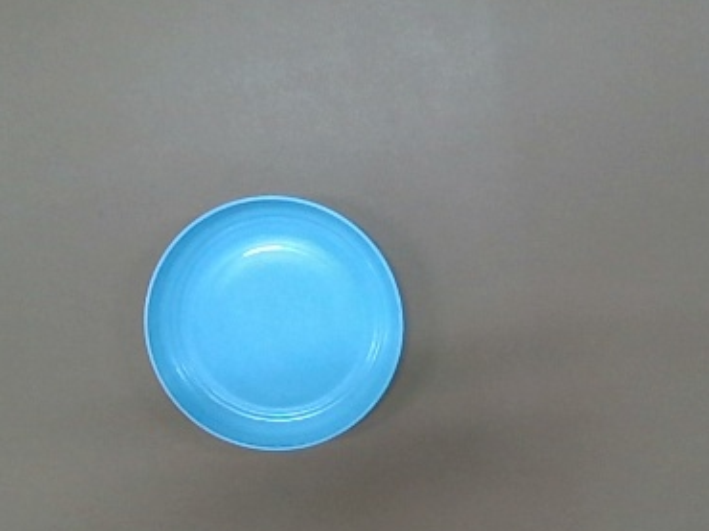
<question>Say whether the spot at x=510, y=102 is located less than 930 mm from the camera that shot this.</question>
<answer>yes</answer>
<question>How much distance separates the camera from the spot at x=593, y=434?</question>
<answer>About 600 mm.</answer>
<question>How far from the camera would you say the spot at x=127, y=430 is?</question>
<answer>Around 601 mm.</answer>
